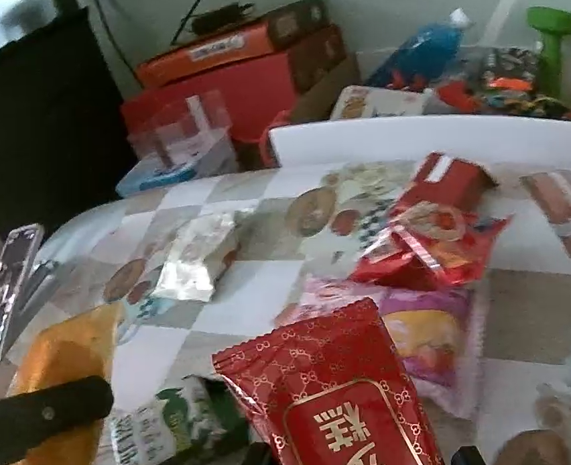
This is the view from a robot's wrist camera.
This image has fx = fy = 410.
Input: What's the depth to the point at (x=309, y=55)? (Unit: inches) Return JSON.
Output: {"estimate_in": 20.9}
Input: What's the depth to the point at (x=398, y=147)? (Unit: inches) Return JSON.
Output: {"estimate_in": 14.1}
Input: What's the depth to the point at (x=550, y=235)? (Unit: inches) Return JSON.
Output: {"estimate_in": 9.0}
Input: What's the depth to the point at (x=452, y=75)? (Unit: inches) Return JSON.
Output: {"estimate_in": 20.1}
Input: What's the depth to the point at (x=332, y=37)? (Unit: inches) Return JSON.
Output: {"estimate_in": 23.3}
Input: What's the depth to the point at (x=178, y=331)? (Unit: inches) Return JSON.
Output: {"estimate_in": 10.6}
